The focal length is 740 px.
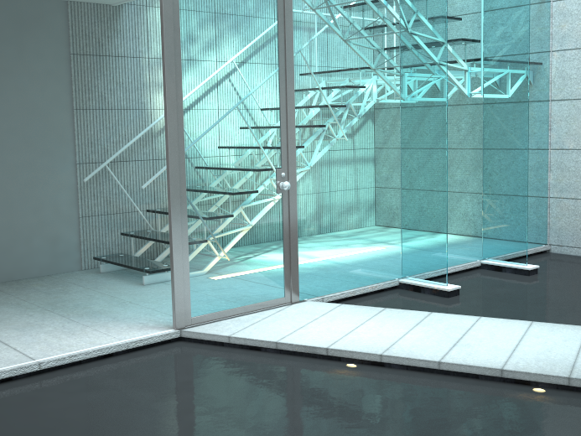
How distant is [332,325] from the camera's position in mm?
3910

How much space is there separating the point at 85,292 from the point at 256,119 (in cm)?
171

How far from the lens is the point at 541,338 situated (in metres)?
3.59

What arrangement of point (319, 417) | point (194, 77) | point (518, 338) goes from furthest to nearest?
point (194, 77), point (518, 338), point (319, 417)

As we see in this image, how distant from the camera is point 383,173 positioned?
4875 millimetres

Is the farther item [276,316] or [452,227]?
[452,227]

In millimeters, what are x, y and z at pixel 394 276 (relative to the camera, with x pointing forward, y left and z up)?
(5022, -702, -393)

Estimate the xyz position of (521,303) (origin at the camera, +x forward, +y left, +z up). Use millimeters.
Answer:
(4546, -1415, -520)

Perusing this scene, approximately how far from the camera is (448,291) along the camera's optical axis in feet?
15.4

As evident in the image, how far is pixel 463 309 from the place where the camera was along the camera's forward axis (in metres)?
4.42

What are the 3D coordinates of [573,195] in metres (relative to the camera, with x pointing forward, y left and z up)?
(6.08, -2.32, 0.18)

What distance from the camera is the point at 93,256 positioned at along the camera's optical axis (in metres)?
5.71

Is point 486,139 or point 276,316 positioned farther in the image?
point 486,139

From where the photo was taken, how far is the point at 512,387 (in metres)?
3.10

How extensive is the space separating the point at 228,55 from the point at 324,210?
3.74ft

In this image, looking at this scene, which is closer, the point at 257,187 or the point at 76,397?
the point at 76,397

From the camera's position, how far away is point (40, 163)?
5389 millimetres

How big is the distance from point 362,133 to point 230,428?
8.05ft

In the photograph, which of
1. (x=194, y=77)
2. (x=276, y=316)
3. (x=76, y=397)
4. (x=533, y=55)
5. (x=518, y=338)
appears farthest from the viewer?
(x=533, y=55)

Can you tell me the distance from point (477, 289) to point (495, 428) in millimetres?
2313

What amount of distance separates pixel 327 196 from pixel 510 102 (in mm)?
1742

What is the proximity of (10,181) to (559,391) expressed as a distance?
391 cm

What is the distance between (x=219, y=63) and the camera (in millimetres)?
3959
